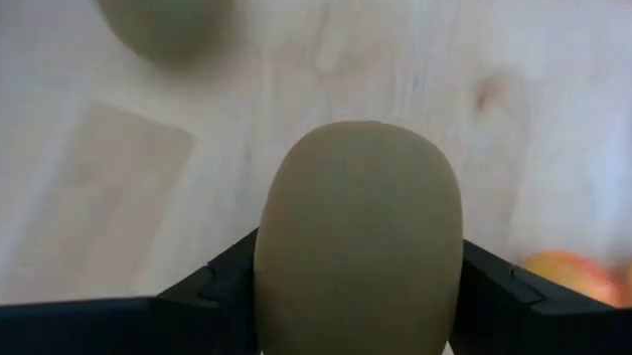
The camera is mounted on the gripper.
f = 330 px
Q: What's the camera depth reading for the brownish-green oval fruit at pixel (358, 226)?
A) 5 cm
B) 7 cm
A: B) 7 cm
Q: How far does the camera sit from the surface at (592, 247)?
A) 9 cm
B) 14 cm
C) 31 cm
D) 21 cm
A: B) 14 cm
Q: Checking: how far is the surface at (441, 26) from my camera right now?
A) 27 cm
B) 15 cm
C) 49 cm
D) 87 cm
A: B) 15 cm
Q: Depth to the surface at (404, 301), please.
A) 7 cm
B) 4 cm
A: A) 7 cm
